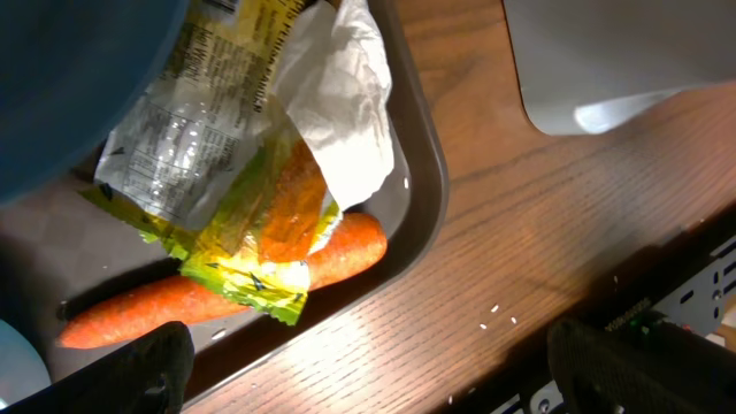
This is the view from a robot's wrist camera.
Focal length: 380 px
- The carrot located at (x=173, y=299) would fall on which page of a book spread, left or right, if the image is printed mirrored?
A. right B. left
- A
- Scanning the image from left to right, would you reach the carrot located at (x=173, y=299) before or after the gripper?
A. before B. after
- A
